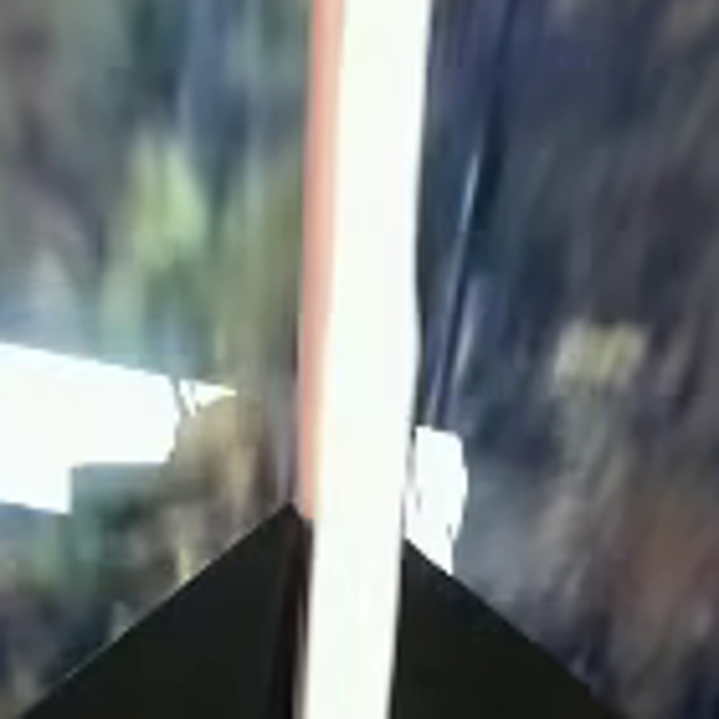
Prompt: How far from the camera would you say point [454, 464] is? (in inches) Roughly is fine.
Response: 11 in.

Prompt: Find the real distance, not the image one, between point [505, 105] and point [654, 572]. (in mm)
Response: 114 mm.

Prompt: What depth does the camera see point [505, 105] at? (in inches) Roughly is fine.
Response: 11 in.

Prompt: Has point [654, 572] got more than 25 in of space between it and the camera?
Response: No.

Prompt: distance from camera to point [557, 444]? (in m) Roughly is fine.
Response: 0.29 m.

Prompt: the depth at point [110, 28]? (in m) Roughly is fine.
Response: 0.27 m.

